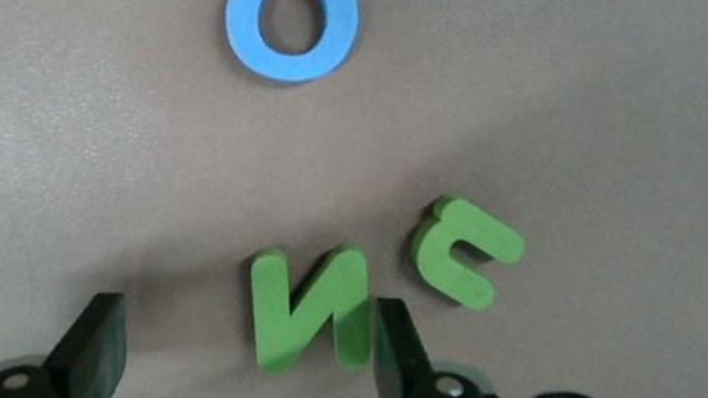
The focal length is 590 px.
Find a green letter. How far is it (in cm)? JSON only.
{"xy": [336, 292], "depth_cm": 15.2}
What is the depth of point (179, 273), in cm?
15.9
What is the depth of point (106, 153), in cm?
15.5
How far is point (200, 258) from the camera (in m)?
0.158
